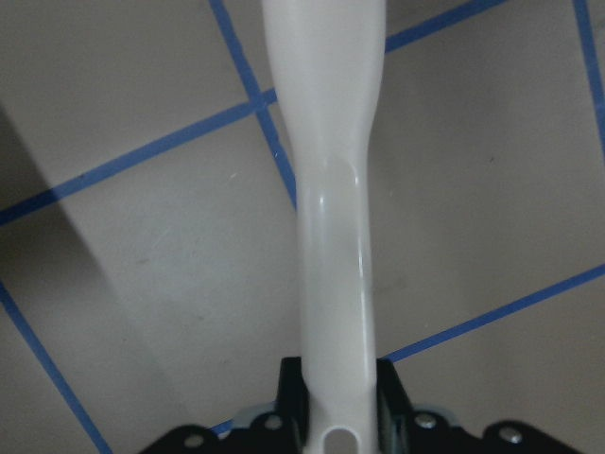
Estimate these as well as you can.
Q1. The surface at column 350, row 337 is it farther from camera than the surface at column 60, row 235?
a. Yes
b. No
A1. b

Q2. Q: distance between the surface at column 261, row 223 and the surface at column 456, row 51?
a. 19 cm
b. 13 cm
A2. a

Q3. How far back from the lens is the surface at column 456, row 51?
a. 15 cm
b. 32 cm
A3. b

Q4. So how far away from us is the surface at column 261, row 223 in this picture?
a. 34 cm
b. 8 cm
c. 16 cm
A4. a

Q5. Estimate the camera's range to the surface at column 510, row 182.
a. 35 cm
b. 9 cm
c. 5 cm
d. 18 cm
A5. a

